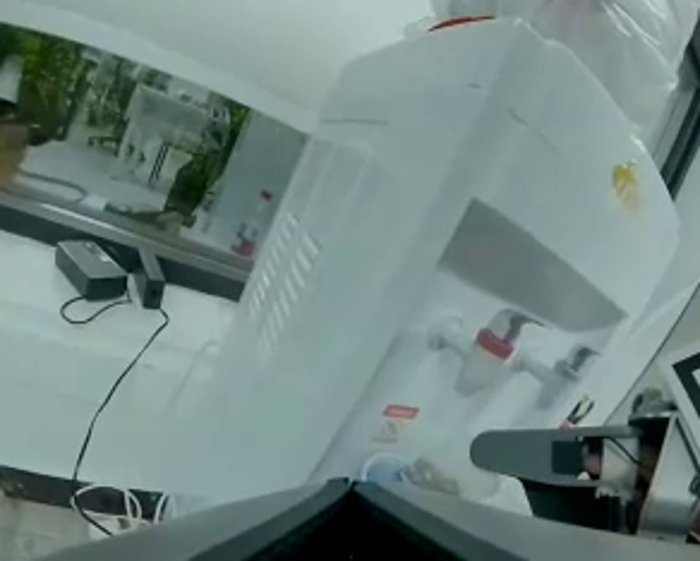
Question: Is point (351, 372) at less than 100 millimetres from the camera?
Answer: No

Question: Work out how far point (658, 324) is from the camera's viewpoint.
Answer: Approximately 1099 millimetres

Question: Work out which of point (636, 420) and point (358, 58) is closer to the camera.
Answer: Point (636, 420)

